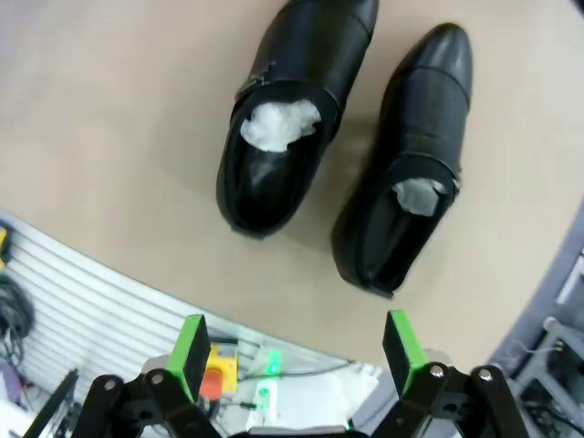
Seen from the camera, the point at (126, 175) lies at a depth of 31.3 centimetres.
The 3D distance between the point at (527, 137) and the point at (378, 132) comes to 21.2 centimetres.
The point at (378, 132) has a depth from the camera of 28.7 centimetres.
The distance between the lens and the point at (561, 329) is 142.5 centimetres.
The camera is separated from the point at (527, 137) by 32.1 centimetres.
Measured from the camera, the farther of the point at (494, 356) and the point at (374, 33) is the point at (494, 356).
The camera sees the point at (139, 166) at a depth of 31.1 centimetres.
